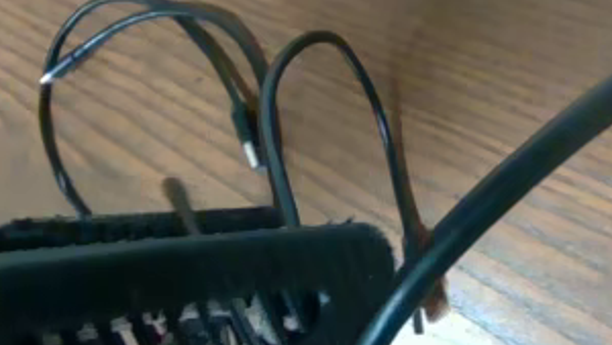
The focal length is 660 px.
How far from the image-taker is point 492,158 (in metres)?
0.30

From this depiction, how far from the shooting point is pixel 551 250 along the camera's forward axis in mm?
284

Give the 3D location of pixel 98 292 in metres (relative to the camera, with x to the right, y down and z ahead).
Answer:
(-0.029, 0.017, 0.094)

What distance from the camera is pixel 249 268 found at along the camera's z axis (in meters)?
0.11

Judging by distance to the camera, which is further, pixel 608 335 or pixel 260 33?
pixel 260 33

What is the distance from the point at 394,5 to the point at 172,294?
0.25 meters

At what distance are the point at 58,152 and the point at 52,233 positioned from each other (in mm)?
238

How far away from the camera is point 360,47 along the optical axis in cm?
32.4

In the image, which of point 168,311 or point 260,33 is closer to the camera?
point 168,311

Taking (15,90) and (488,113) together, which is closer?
(488,113)

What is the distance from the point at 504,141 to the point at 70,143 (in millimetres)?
251

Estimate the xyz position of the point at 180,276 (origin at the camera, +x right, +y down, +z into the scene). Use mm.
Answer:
(-19, 16, 101)

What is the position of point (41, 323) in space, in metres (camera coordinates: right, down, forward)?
(-0.035, 0.020, 0.088)

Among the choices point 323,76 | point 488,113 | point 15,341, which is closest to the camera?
point 15,341

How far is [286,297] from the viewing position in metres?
0.11

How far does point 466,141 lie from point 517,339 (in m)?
0.09

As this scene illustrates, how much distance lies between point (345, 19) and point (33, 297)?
26.3cm

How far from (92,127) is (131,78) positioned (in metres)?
0.04

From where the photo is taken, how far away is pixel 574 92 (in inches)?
11.14

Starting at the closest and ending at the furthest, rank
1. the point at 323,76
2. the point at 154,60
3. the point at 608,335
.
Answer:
the point at 608,335 < the point at 323,76 < the point at 154,60

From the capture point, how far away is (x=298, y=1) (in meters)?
0.34

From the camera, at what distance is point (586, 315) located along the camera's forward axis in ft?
0.91

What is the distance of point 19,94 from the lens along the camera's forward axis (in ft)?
1.36
